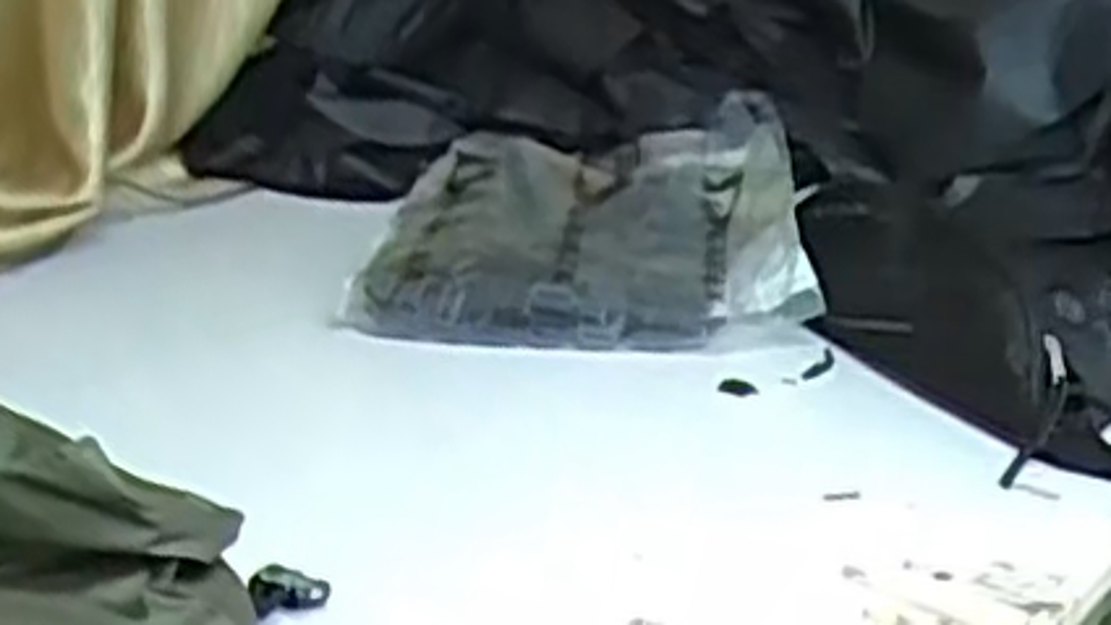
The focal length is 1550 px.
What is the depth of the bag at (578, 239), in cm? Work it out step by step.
Opposite edges: (336, 318), (802, 245)
Real span ≈ 30.5 cm
Apparent span = √((802 − 336)² + (318 − 245)²) = 472 px
Depth = focal length × real span ÷ apparent span = 1550 × 30.5 ÷ 472 = 100.2 cm
